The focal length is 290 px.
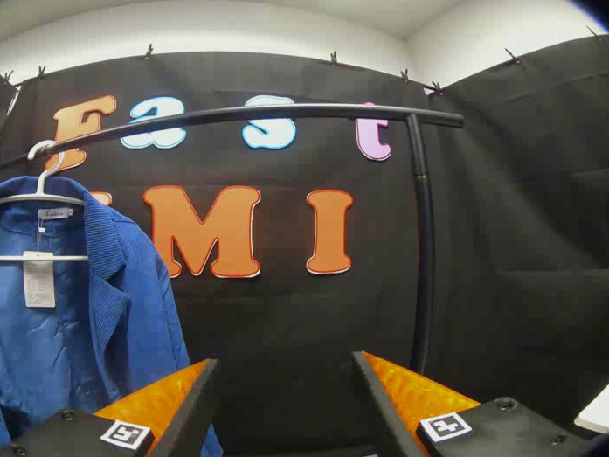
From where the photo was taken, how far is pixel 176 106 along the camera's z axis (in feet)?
2.807

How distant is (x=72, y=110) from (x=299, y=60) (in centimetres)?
98.4

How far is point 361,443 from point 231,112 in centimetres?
138.9

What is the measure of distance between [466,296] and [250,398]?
3.040 feet

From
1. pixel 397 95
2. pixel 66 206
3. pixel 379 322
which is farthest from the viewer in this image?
pixel 397 95

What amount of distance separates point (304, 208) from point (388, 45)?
1321 mm

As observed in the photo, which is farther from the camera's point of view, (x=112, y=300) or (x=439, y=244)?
(x=439, y=244)

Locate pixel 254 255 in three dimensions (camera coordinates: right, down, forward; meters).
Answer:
(-0.156, 0.097, 0.865)

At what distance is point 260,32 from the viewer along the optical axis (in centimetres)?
102.7

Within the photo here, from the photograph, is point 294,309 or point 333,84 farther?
point 333,84

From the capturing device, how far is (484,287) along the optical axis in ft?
2.938

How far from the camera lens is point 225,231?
85.0cm

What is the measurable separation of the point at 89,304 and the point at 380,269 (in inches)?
35.15

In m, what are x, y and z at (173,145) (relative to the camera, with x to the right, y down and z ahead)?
(-0.438, -0.328, 0.838)

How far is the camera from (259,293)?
85.3cm

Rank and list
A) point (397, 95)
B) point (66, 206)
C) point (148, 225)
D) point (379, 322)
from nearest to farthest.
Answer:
1. point (66, 206)
2. point (148, 225)
3. point (379, 322)
4. point (397, 95)

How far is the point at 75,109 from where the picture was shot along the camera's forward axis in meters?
0.730

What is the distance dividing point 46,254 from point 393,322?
106.0 centimetres

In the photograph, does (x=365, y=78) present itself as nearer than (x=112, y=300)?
No

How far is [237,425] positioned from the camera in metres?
0.762

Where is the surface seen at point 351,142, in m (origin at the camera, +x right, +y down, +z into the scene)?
(0.184, -0.368, 1.008)

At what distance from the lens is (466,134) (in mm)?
1000

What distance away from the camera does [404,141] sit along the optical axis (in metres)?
1.077
